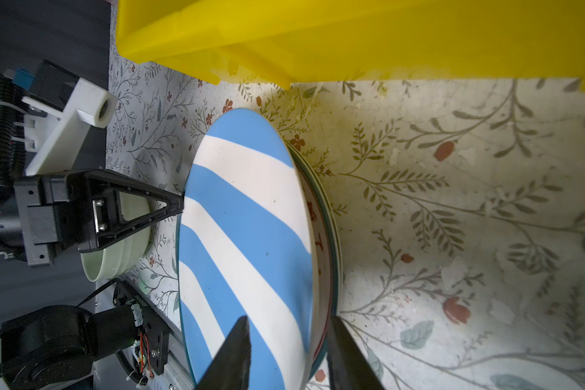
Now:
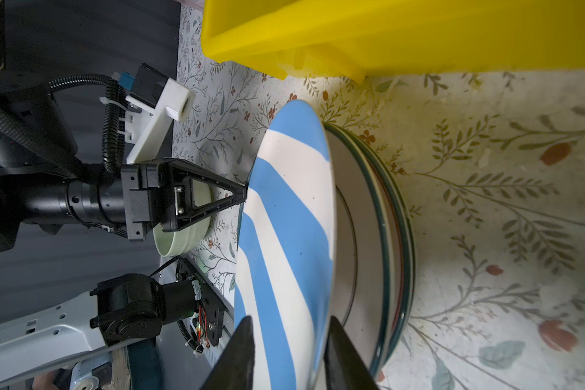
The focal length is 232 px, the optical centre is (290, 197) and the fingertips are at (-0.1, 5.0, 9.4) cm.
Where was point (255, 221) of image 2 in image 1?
[198, 232]
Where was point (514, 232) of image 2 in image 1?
[419, 222]
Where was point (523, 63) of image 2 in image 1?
[420, 70]
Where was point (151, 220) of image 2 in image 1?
[61, 241]
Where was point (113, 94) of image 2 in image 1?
[5, 94]
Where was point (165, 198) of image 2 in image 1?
[80, 214]
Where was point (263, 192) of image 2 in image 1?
[206, 200]
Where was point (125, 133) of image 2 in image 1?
[25, 140]
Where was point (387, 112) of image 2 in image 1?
[313, 117]
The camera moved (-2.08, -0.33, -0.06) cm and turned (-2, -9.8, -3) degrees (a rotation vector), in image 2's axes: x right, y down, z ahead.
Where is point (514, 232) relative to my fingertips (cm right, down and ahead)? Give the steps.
Same point in image 1: (419, 222)
Lens distortion: small
With the camera's turn undone = (419, 222) rotated by (2, 9.8, 3) degrees = (475, 225)
Parallax in x = 475 - 514 = -39 px
Pixels from centre = 475 - 290 = 185 px
Depth = (focal length * move right - pixels from centre * move ahead) / parallax = (232 * (-2.08) - 185 * (-0.06)) / (-39) = (-482.56 - (-11.1)) / (-39) = -471.46 / (-39) = 12.1 cm
Right of the camera ≈ 11.8 cm
Down from the camera ≈ 1.7 cm
Offset = (right, down, depth) - fingertips = (11.8, 1.7, 12.1) - (-0.1, 5.0, 9.4) = (11.9, -3.3, 2.7) cm
Between the fingers? no
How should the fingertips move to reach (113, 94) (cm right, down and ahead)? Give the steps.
Same point in image 1: (5, 94)
Lens distortion: small
With the camera's turn undone = (5, 94) rotated by (2, 9.8, 3) degrees = (89, 90)
Parallax in x = 89 - 113 = -24 px
Pixels from centre = 89 - 290 = -201 px
Depth = (focal length * move right - pixels from centre * move ahead) / parallax = (232 * (-2.08) - (-201) * (-0.06)) / (-24) = (-482.56 - 12.06) / (-24) = -494.62 / (-24) = 20.6 cm
Right of the camera ≈ -15.8 cm
Down from the camera ≈ -8.7 cm
Offset = (right, down, depth) - fingertips = (-15.8, -8.7, 20.6) - (-0.1, 5.0, 9.4) = (-15.7, -13.7, 11.2) cm
Between the fingers? no
